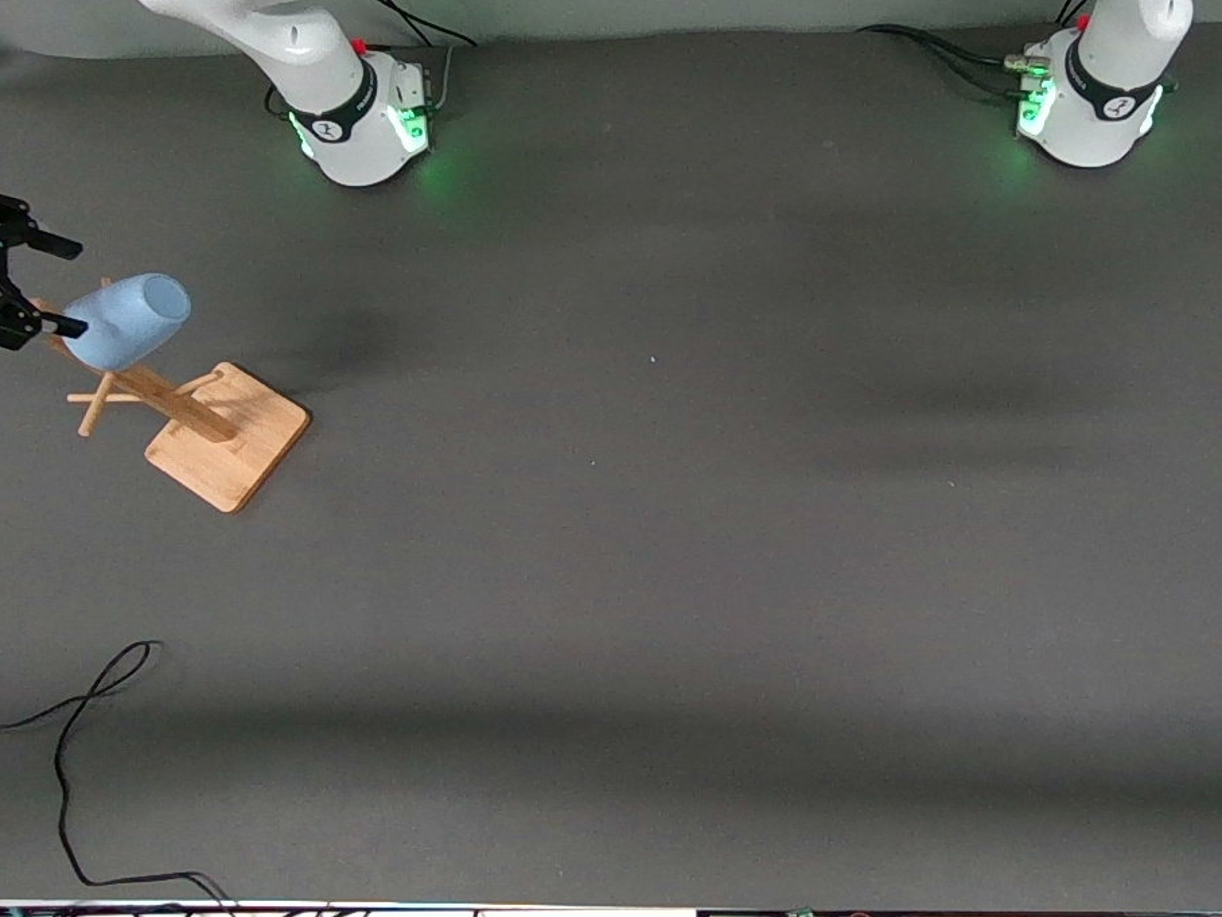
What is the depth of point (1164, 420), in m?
1.09
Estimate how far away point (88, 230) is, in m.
1.27
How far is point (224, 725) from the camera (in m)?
1.01
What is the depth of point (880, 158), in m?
1.24
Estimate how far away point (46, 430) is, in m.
1.16
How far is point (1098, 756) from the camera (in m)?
0.96
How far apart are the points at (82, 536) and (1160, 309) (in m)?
1.41
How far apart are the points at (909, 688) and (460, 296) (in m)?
0.77
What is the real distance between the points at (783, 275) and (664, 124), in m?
0.30
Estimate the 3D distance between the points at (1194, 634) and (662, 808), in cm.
63.0
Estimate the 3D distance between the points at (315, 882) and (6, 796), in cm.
38.2
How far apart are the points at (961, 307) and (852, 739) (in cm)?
56.6
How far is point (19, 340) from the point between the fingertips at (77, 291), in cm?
9.0
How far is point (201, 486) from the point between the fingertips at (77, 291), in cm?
35.3
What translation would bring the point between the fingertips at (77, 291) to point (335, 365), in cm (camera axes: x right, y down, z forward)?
9.5, 4.2, 35.1
